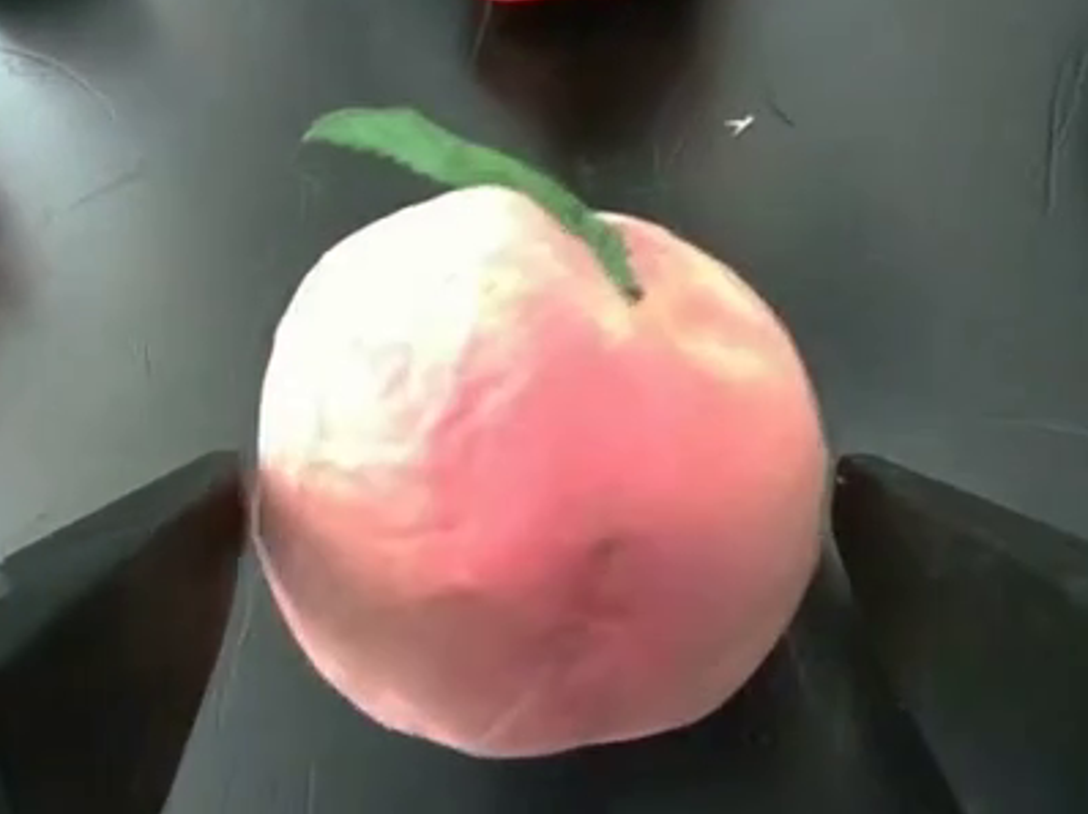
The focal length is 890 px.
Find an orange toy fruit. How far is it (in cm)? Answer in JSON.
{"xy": [545, 452], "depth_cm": 8.7}
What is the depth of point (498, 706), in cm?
9.4
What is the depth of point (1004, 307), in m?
0.143
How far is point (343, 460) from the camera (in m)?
0.095
